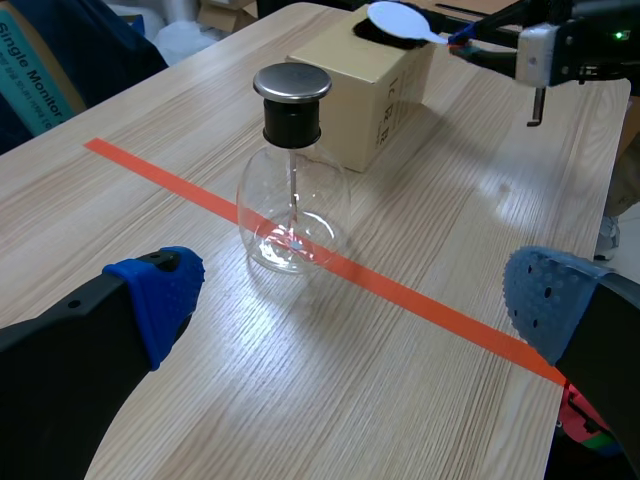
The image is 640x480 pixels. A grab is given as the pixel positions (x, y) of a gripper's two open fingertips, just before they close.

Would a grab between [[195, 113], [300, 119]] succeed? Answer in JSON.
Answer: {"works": false, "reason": "finger_hits_object"}

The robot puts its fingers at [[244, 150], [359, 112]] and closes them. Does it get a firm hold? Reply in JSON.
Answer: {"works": true}

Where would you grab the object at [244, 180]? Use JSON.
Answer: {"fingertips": [[240, 121], [348, 128]]}

